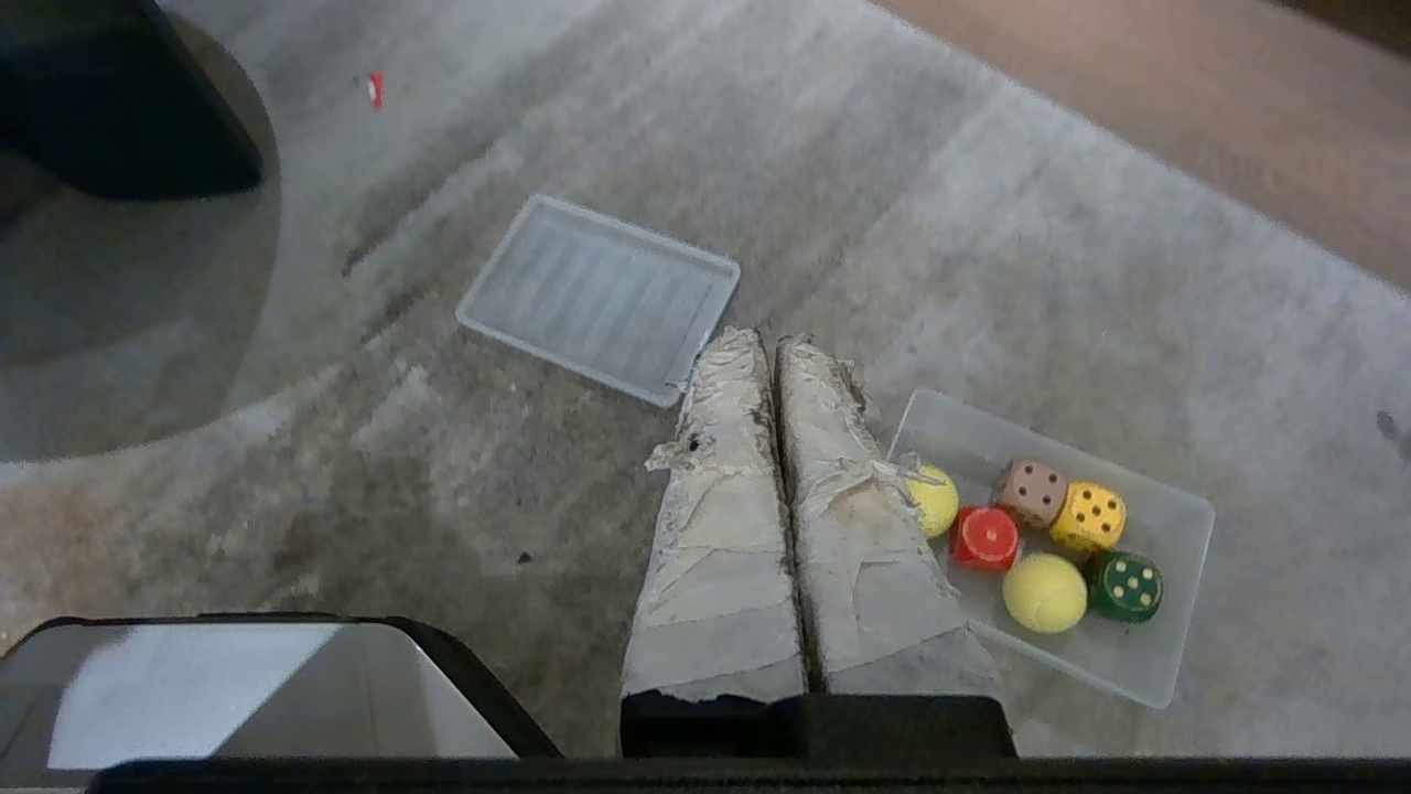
If this picture were projected onto a screen, which side would the green die seen at x=1124, y=588 be on for the audience in front: left or right? Format: JSON
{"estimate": "right"}

Which side of the frame, right or left, holds the green die seen at x=1124, y=588? Format: JSON
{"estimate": "right"}

